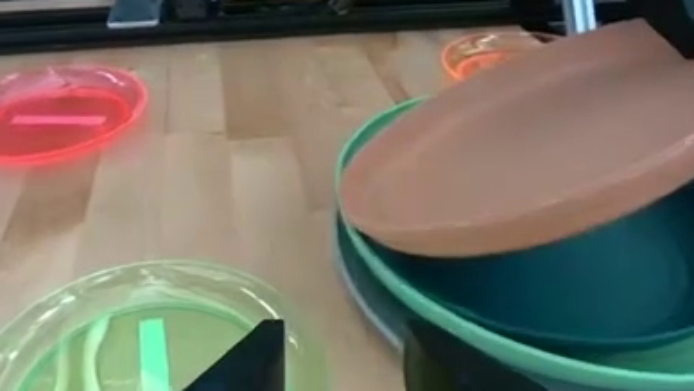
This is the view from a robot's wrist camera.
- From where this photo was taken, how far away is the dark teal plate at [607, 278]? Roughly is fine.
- 31 centimeters
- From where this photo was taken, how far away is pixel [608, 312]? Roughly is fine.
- 29 centimeters
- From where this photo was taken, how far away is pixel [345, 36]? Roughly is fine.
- 64 centimeters
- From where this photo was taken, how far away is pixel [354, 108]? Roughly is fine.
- 50 centimeters
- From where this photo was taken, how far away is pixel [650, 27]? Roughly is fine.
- 33 centimeters
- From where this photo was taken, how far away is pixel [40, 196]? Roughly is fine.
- 37 centimeters
